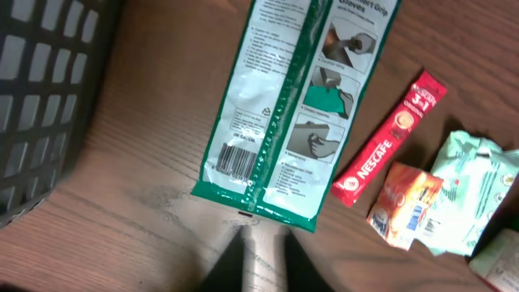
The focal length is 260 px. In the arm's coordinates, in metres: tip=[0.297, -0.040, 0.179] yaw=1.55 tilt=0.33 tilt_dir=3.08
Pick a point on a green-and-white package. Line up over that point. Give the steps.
Green-and-white package: at (476, 169)
Spot straight below the gripper: (258, 157)
Error right in the image ≈ 0.219 m
Error up in the image ≈ -0.008 m
Image right, in the arm's axes = (cos(yaw), sin(yaw)) = (cos(1.55), sin(1.55)) = (0.021, 1.000)
Image up, in the arm's axes = (-sin(yaw), cos(yaw)) = (-1.000, 0.021)
Move = error right * image right + error up * image up = 0.219 * (0.021, 1.000) + (-0.008) * (-1.000, 0.021) = (0.013, 0.219) m
Target = tip + move = (0.297, -0.040) + (0.013, 0.219) = (0.310, 0.179) m
Length of the move = sqrt(0.013^2 + 0.219^2) = 0.219 m
Lined up before the move (within 0.02 m)? 0.219 >= 0.02, so no
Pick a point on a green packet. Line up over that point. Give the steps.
Green packet: at (312, 41)
Spot straight below the gripper: (258, 157)
Error right in the image ≈ 0.051 m
Error up in the image ≈ 0.112 m
Image right, in the arm's axes = (cos(yaw), sin(yaw)) = (cos(1.55), sin(1.55)) = (0.021, 1.000)
Image up, in the arm's axes = (-sin(yaw), cos(yaw)) = (-1.000, 0.021)
Move = error right * image right + error up * image up = 0.051 * (0.021, 1.000) + 0.112 * (-1.000, 0.021) = (-0.111, 0.053) m
Target = tip + move = (0.297, -0.040) + (-0.111, 0.053) = (0.186, 0.013) m
Length of the move = sqrt((-0.111)^2 + 0.053^2) = 0.123 m
Lined up before the move (within 0.02 m)? 0.123 >= 0.02, so no
